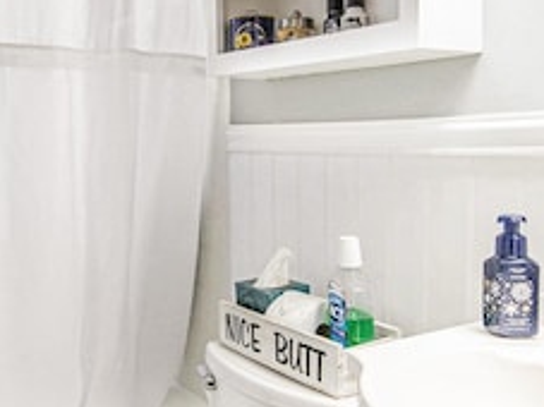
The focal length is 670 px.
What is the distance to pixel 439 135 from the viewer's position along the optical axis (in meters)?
1.25

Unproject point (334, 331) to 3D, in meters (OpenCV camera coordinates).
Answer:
(0.10, 0.22, 1.22)

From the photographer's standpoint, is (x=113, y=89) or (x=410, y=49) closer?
(x=410, y=49)

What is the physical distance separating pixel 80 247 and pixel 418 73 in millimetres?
968

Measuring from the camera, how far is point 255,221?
5.55 feet

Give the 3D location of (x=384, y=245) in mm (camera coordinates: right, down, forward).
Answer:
(207, 78, 1358)

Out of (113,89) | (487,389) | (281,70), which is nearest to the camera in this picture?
(487,389)

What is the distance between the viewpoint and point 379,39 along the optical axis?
119 centimetres

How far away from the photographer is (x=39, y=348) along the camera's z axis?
1.71 metres

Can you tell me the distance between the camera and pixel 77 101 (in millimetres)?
1704

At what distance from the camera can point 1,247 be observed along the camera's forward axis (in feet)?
5.34

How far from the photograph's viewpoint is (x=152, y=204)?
1.82m

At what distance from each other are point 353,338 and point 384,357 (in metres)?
0.30

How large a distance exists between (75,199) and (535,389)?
1.20m

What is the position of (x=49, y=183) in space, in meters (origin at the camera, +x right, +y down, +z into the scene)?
(-0.58, -0.05, 1.67)

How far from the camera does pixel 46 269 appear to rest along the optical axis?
170cm

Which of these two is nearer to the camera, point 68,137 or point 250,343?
point 250,343

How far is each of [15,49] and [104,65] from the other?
9.4 inches

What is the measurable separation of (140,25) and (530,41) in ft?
3.30

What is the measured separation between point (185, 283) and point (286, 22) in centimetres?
82

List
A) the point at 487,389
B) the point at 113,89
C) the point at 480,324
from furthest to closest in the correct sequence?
the point at 113,89, the point at 480,324, the point at 487,389

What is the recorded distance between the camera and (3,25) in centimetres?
156

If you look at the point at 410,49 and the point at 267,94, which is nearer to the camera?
the point at 410,49
